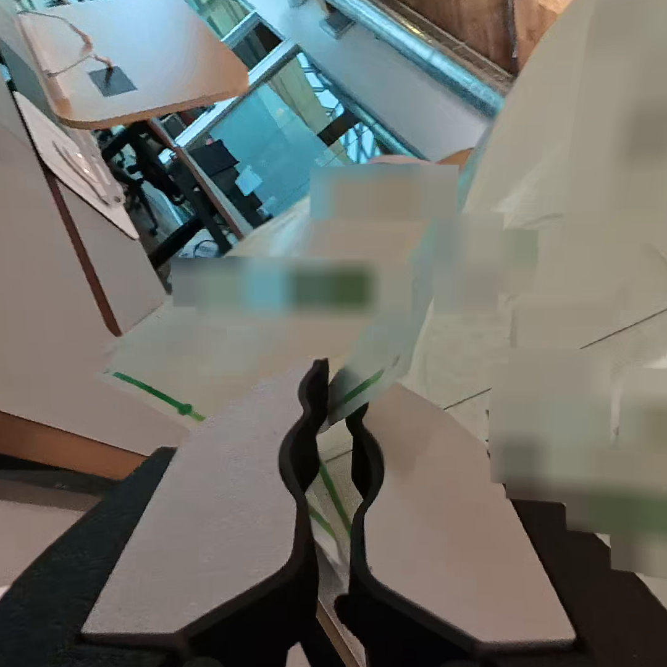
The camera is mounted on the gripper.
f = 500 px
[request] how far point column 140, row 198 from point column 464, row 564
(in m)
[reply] around 4.458 m
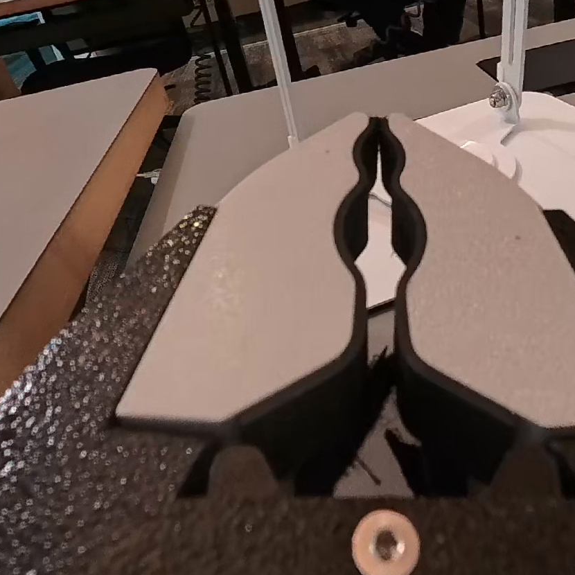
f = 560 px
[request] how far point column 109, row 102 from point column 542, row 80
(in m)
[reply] around 0.337 m
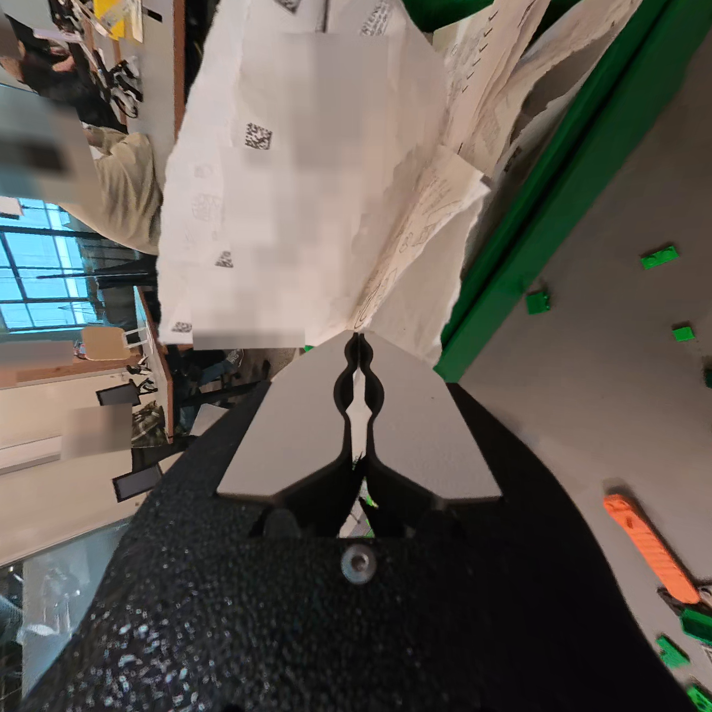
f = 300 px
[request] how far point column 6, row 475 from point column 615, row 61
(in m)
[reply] around 4.876 m
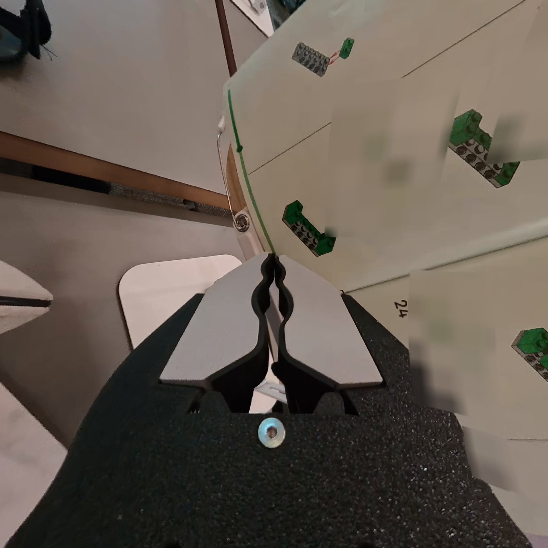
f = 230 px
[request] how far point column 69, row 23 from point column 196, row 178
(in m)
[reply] around 0.177 m
